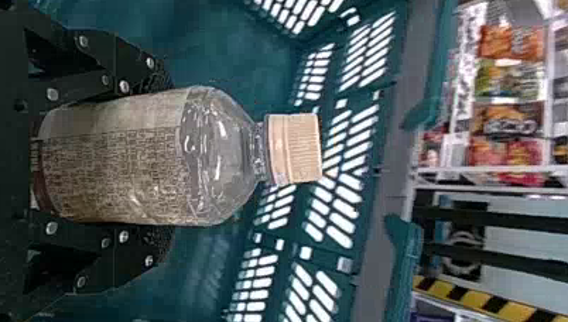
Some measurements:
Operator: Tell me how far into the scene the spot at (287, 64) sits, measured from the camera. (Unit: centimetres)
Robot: It's 47.5 centimetres away.
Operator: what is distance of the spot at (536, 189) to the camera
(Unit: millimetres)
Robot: I'd say 1051 millimetres.
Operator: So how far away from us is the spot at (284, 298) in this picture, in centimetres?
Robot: Roughly 31.3 centimetres from the viewpoint.
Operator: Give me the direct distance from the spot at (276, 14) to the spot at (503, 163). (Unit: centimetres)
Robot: I'd say 107.4 centimetres.
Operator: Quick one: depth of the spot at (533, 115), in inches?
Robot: Looks like 43.2 inches.
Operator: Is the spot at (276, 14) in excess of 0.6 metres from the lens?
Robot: No
